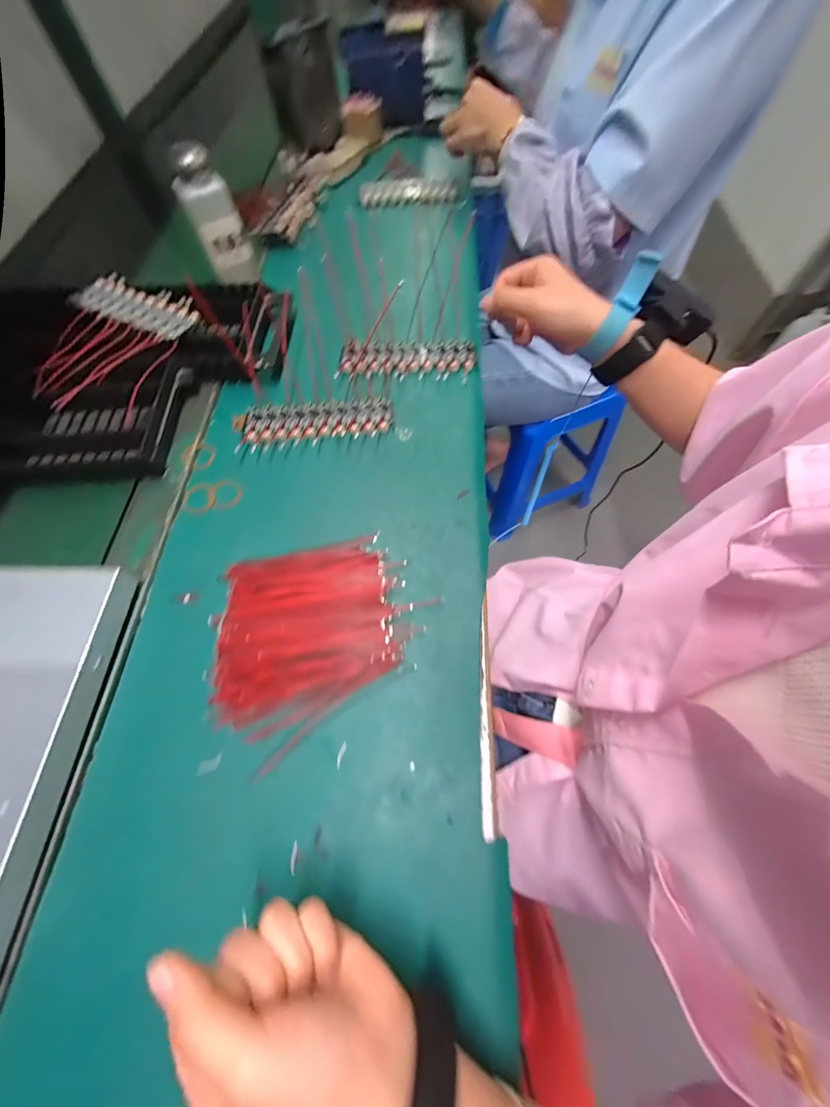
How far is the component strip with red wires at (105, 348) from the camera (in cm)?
40.8
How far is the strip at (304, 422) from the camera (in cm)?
38.8
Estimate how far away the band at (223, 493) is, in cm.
35.7
